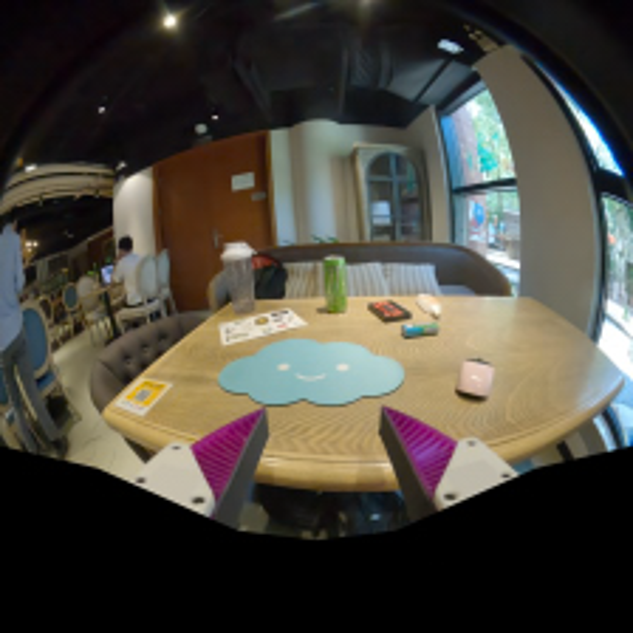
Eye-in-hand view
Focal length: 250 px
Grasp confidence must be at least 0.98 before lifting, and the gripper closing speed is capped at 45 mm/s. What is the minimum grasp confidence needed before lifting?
The grasp confidence must be at least 0.98 before lifting.
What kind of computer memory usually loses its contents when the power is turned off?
RAM, or volatile memory.
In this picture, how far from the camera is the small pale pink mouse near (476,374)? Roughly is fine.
31 centimeters.
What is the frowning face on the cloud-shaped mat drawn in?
The face on the mat is smiling, not frowning, and it is drawn in white or a pale colour.
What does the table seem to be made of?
The table seems to be made of wood.
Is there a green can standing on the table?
Yes, there is.
